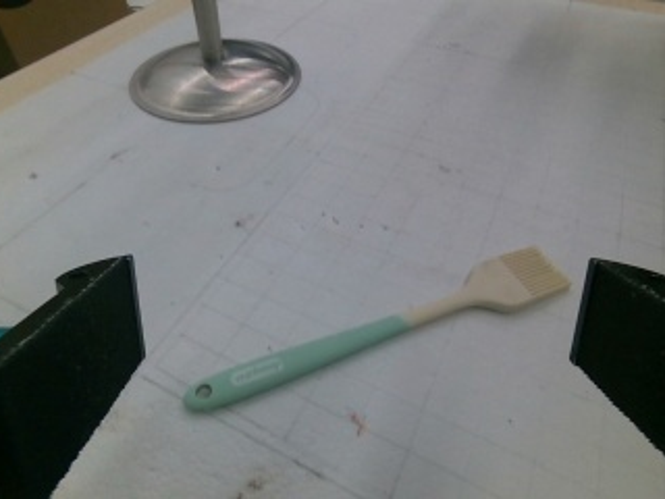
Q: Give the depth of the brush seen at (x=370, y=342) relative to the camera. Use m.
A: 0.220 metres
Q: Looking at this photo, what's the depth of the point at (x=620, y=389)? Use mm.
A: 69 millimetres
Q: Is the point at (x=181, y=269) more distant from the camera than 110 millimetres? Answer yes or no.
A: yes
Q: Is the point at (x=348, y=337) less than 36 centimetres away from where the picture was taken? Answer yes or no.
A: yes
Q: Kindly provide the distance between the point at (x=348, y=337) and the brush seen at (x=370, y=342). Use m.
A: 0.011 metres
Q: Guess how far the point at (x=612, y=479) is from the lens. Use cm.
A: 18.5 centimetres
